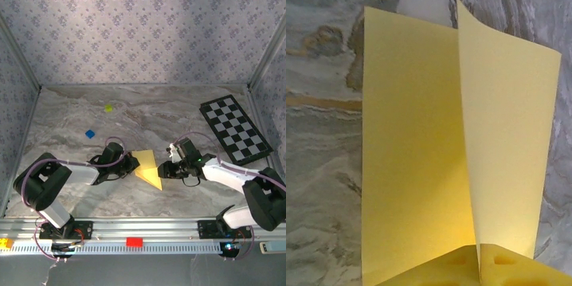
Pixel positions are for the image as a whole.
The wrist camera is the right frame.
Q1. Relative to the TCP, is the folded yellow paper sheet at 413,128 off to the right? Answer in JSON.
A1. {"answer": false}

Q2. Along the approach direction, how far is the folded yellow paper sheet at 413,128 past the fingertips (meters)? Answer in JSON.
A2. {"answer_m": 0.017}

